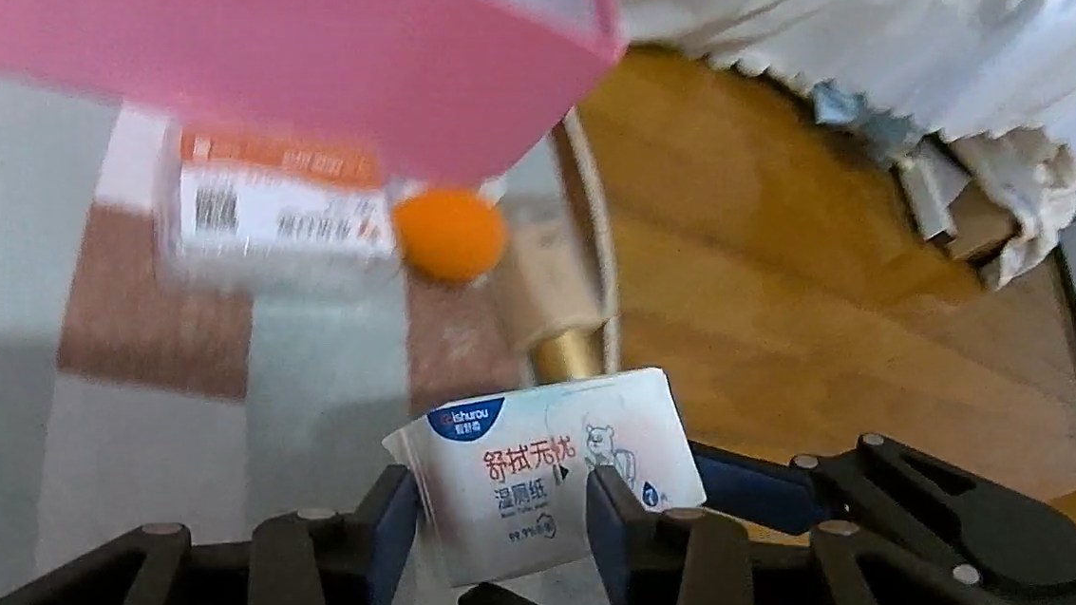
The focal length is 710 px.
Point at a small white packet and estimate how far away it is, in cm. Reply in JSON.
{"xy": [502, 467], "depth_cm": 15.3}
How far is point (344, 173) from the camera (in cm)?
25.8
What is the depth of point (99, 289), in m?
0.22
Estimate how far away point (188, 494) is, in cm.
20.9
